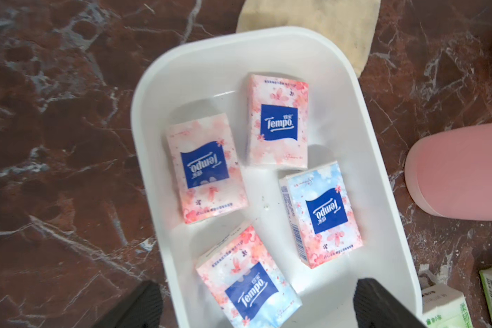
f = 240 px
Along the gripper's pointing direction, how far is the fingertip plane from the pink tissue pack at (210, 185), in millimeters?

approximately 92 millimeters

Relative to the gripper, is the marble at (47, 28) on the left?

yes

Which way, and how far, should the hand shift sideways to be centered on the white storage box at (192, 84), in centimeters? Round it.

left by 5 centimeters

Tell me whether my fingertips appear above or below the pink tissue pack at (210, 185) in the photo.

below

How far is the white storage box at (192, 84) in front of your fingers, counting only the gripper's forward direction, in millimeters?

approximately 134 millimeters

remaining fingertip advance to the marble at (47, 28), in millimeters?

approximately 168 millimeters

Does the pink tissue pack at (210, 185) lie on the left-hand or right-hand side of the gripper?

left

